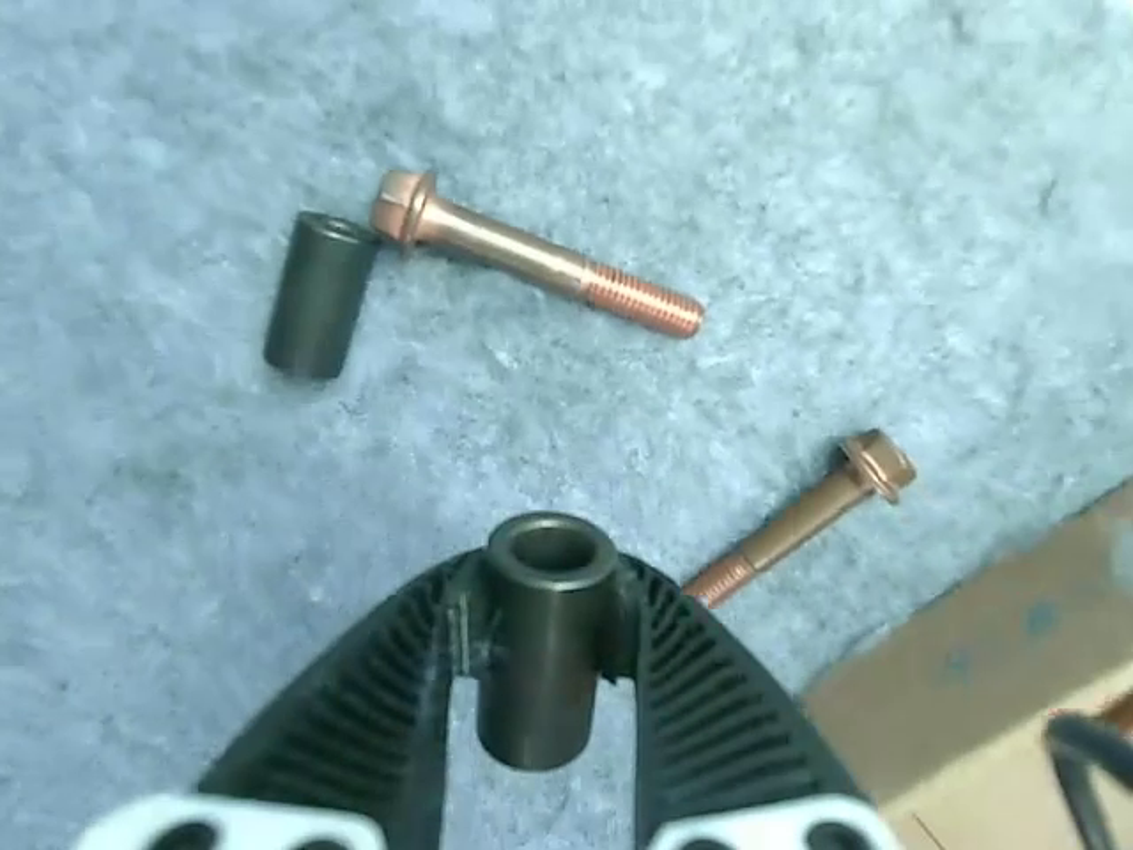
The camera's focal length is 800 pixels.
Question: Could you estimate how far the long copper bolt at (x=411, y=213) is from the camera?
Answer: About 167 millimetres.

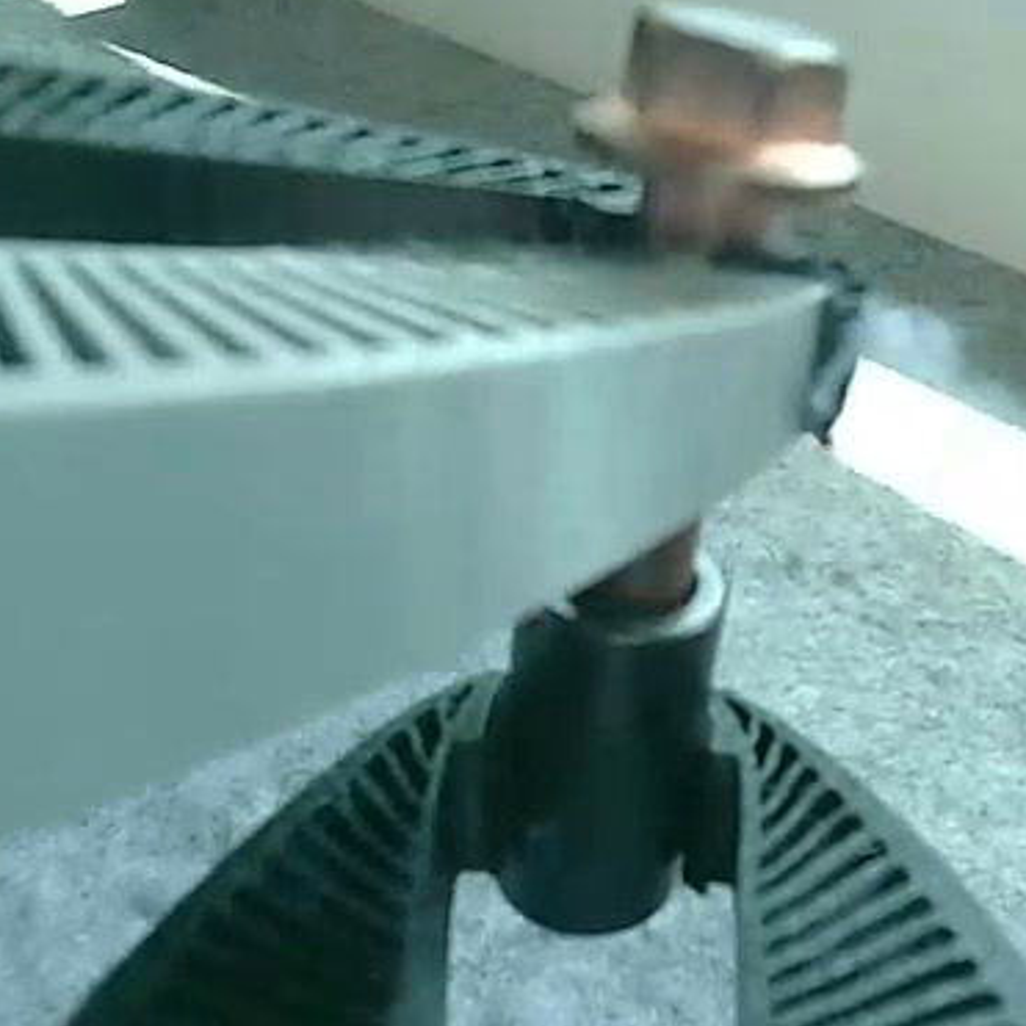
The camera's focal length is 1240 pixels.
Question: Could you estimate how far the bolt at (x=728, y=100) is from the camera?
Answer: About 89 millimetres.

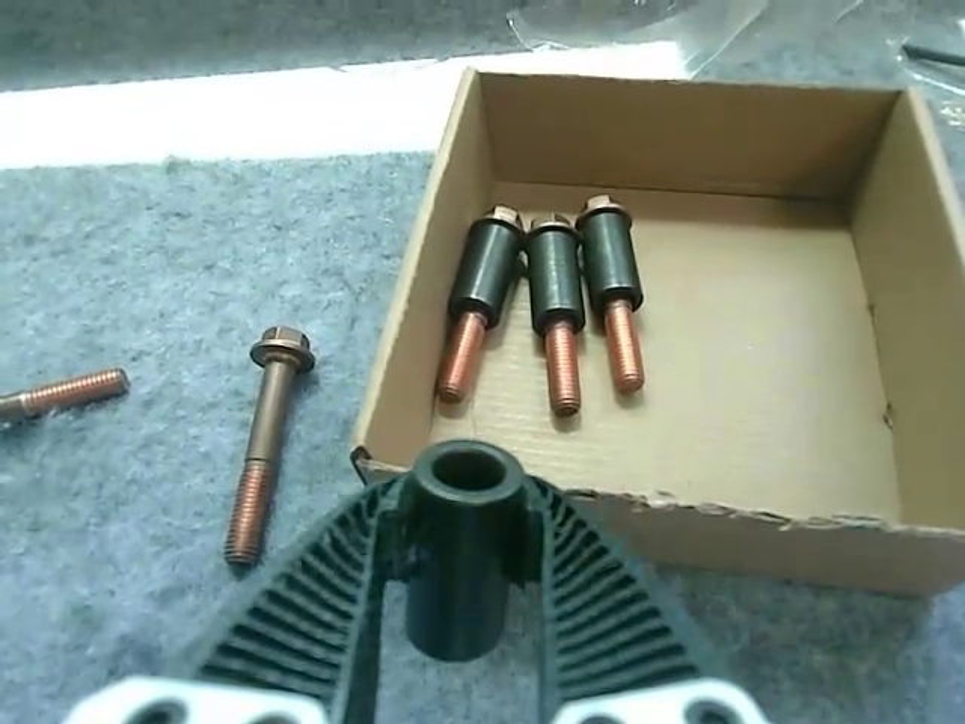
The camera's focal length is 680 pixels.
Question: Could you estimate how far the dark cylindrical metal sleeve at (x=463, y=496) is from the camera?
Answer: About 104 millimetres.

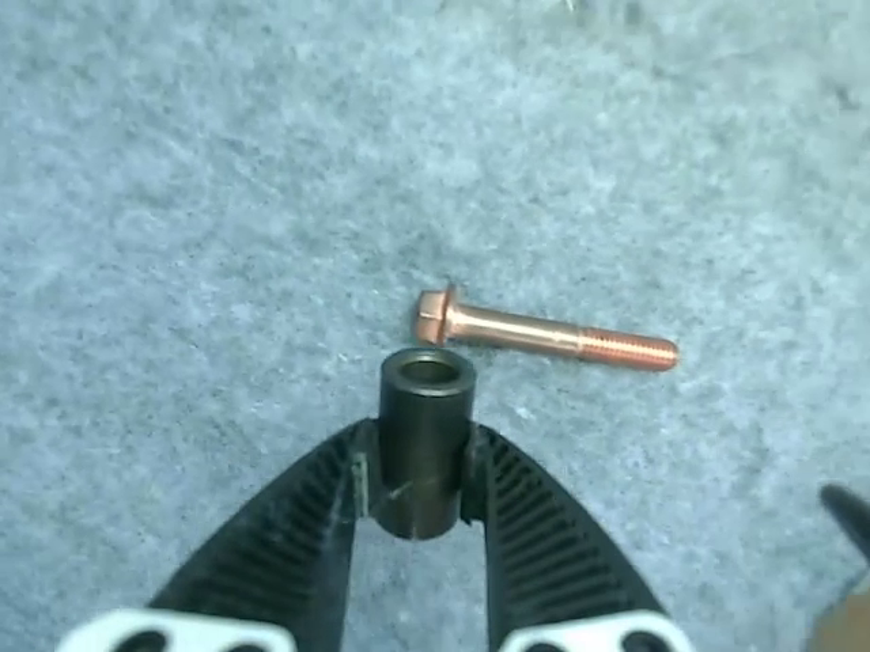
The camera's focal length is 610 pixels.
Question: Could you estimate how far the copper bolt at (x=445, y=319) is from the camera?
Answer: About 165 millimetres.

